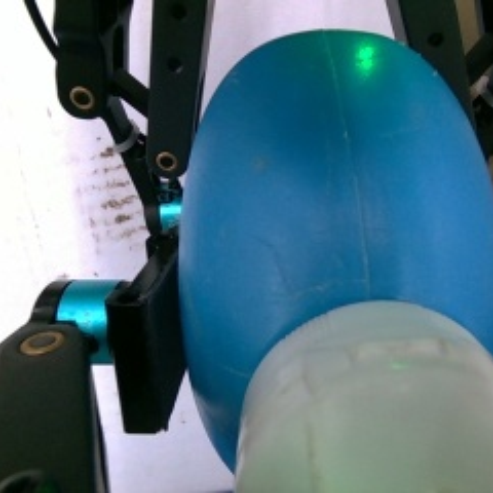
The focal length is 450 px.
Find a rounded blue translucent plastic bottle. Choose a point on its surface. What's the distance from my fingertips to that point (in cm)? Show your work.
Where the fingertips would meet: pixel (323, 276), depth ~ 11.4 cm
Rounded blue translucent plastic bottle: pixel (342, 214), depth ~ 6.6 cm
Ahead = object depth - fingertip depth = 6.6 - 11.4 = -4.8 cm
Right of the fingertips ~ -0.1 cm
Down from the fingertips ~ -1.2 cm
Distance = sqrt(ahead**2 + right**2 + down**2) = sqrt((-4.8)**2 + (-0.1)**2 + (-1.2)**2) = 4.9 cm
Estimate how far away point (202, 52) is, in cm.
9.9
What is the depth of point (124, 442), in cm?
33.6
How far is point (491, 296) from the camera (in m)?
0.074
